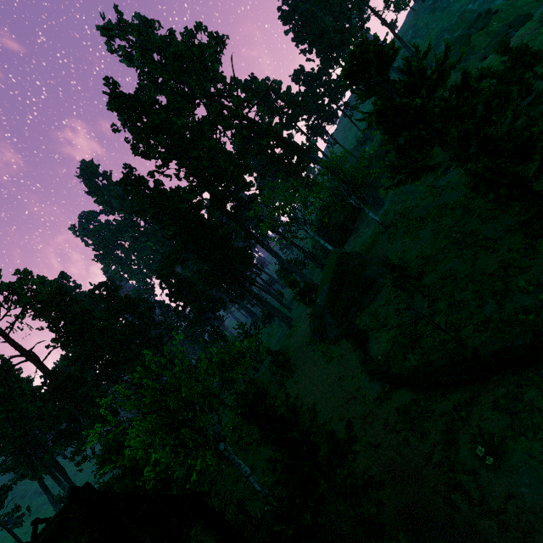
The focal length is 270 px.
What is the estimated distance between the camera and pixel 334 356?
22.4 metres

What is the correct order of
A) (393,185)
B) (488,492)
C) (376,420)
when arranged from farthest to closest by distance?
1. (393,185)
2. (376,420)
3. (488,492)

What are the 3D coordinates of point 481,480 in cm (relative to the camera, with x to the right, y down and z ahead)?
(567, 564, 733)

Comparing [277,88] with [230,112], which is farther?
[277,88]

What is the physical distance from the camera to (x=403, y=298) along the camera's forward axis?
63.7ft

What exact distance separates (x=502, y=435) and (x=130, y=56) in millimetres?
67191

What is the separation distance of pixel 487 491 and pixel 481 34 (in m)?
65.5

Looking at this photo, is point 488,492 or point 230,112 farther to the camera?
point 230,112

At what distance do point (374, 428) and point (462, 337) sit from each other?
5793 mm

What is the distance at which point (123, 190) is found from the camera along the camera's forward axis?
4572 cm

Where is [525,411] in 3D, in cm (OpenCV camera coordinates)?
(698, 386, 746)

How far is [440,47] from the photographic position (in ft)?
190

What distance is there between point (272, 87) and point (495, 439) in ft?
214

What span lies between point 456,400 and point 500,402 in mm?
1703

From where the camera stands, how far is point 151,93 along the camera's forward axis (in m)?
40.2

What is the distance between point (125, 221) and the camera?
78812mm

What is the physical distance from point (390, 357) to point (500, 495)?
8779mm

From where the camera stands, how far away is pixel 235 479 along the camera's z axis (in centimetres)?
1977

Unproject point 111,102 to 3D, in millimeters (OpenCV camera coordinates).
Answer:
(-23397, -24762, 39719)

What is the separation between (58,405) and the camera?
44.2 meters

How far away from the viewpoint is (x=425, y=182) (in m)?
35.5

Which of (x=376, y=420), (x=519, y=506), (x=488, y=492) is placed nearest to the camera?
(x=519, y=506)

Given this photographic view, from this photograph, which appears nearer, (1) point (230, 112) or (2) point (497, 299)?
(2) point (497, 299)
